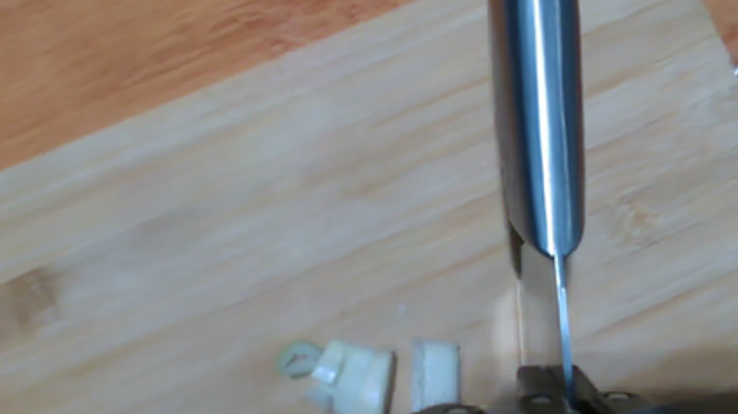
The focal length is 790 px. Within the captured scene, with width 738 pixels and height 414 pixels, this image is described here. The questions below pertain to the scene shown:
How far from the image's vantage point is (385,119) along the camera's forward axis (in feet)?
0.917

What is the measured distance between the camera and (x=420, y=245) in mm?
271

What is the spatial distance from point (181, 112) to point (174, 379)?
0.303 ft

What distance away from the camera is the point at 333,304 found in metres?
0.269

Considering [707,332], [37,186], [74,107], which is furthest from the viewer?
[74,107]

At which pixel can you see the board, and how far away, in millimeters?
(161, 220), 278 millimeters

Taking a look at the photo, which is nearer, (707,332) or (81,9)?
(707,332)

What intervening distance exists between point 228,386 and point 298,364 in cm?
2.4

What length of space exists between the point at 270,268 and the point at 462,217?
2.69 inches

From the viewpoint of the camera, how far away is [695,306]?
0.261 meters

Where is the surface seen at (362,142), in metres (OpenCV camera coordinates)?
(-0.002, -0.023, 0.279)

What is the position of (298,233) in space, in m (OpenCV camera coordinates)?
(-0.024, 0.009, 0.274)

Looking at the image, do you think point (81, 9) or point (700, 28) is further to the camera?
point (81, 9)

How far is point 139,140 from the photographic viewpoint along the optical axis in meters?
0.284

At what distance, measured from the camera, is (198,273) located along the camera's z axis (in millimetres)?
274

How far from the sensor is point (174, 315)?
0.272 m

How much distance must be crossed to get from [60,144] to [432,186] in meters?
0.140

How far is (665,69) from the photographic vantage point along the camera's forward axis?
276 mm

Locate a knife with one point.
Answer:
(534, 81)
